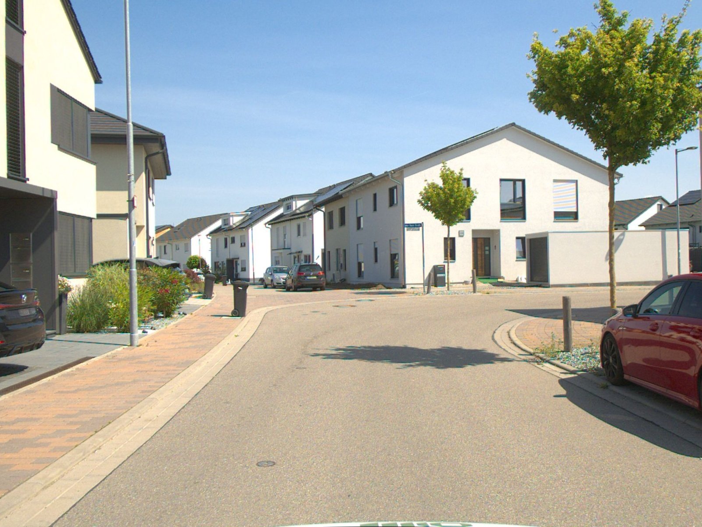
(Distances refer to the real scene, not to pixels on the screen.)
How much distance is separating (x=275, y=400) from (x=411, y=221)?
30.2m

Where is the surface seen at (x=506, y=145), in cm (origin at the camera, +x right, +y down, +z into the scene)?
(870, -625, 3917)

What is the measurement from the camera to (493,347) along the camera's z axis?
13.3 m

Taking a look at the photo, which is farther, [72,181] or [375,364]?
[72,181]

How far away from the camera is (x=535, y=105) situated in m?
11.3

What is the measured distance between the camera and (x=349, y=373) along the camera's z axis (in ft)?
32.6

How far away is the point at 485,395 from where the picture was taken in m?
8.42

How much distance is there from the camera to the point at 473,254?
39.7m

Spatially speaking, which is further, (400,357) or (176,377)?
(400,357)

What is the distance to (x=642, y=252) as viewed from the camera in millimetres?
34732

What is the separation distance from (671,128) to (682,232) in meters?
27.4

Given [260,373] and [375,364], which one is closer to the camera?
[260,373]

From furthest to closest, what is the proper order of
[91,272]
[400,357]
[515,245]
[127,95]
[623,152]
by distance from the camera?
[515,245] > [91,272] > [127,95] > [400,357] > [623,152]

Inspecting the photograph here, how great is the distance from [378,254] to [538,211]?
31.3 feet

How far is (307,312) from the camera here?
2217 centimetres

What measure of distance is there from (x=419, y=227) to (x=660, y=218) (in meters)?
57.4

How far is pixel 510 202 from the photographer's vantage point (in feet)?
129

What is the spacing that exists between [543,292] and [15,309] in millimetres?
24510

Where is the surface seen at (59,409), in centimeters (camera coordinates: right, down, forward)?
(-300, 144, 744)

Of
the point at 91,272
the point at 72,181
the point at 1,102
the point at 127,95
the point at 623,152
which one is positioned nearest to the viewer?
the point at 623,152

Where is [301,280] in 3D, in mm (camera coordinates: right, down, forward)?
(-2621, 873, 37630)

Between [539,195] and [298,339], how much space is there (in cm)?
2833

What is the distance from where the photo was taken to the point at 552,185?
131ft
